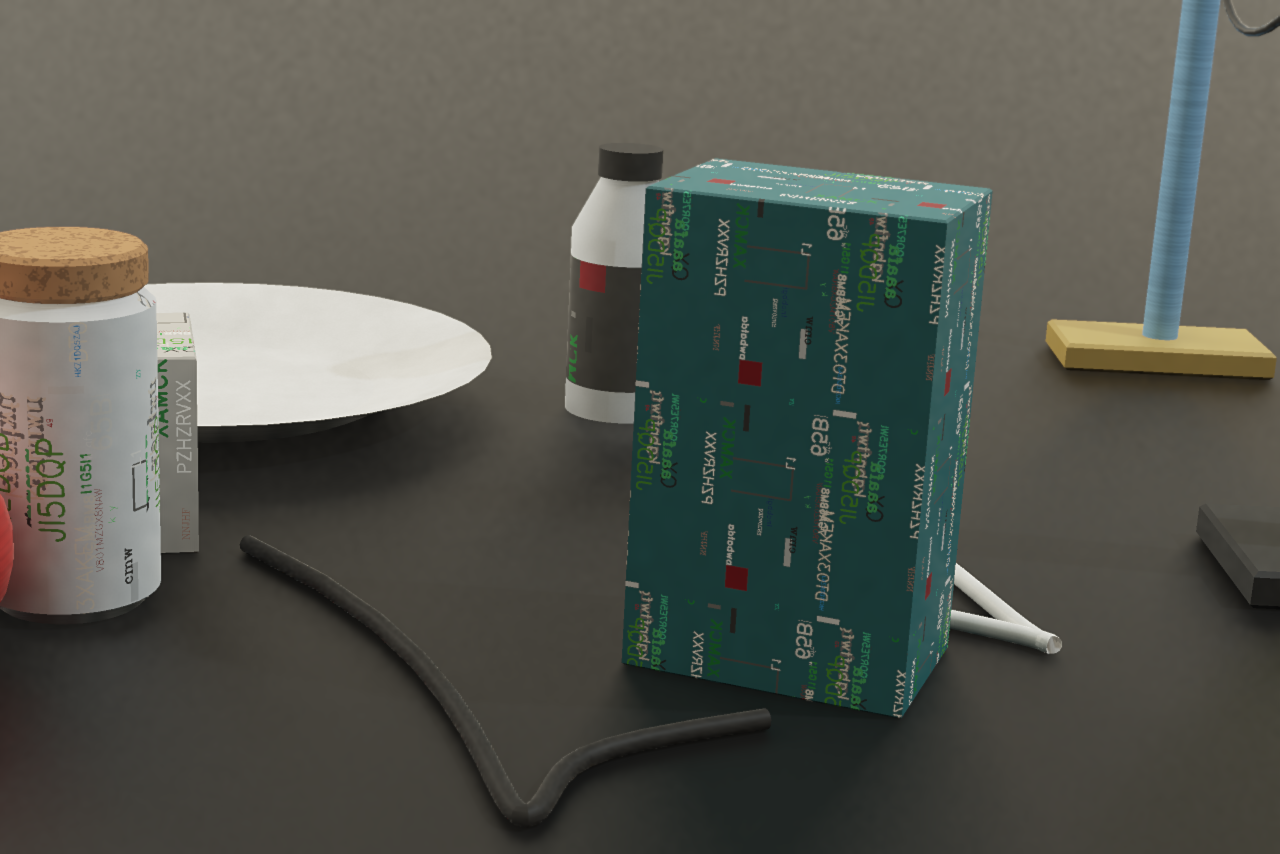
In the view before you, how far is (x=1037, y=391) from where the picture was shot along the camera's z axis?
42.35 inches

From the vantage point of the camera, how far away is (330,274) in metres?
1.254

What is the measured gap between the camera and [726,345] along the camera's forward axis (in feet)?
2.180

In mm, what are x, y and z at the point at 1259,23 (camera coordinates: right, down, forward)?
(966, -629, 3261)

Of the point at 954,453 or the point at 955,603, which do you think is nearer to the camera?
the point at 954,453

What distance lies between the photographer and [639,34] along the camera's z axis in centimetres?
265.2

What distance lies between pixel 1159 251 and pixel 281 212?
23.98 inches

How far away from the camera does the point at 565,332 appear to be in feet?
3.759

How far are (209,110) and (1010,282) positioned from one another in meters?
0.836

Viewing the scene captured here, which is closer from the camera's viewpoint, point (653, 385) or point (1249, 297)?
point (653, 385)

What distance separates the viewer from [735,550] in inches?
26.82

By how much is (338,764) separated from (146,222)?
2.691 ft

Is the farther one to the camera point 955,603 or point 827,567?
point 955,603

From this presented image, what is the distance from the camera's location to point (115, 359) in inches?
27.32

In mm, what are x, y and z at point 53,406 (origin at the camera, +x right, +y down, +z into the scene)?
(-193, -7, 689)

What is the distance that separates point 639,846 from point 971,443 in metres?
0.439

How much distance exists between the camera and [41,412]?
68.9 centimetres
